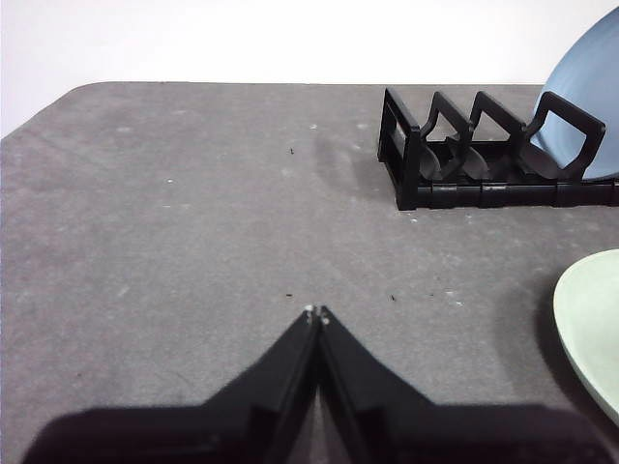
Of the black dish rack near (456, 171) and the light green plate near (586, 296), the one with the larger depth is the black dish rack.
